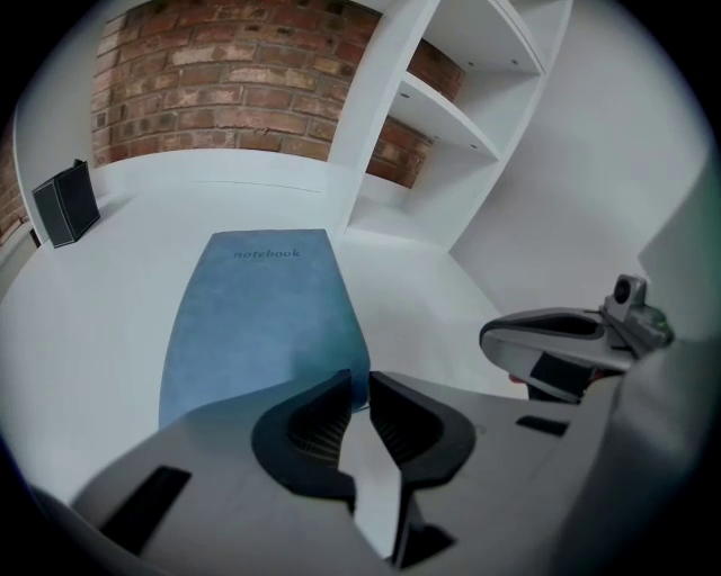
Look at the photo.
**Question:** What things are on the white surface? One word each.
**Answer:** Notebook, box, shelves

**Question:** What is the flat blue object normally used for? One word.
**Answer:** Writing

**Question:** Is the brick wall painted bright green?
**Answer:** No, the brick wall is reddish-brown.

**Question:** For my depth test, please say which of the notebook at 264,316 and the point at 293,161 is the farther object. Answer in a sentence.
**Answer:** It's the point at 293,161.

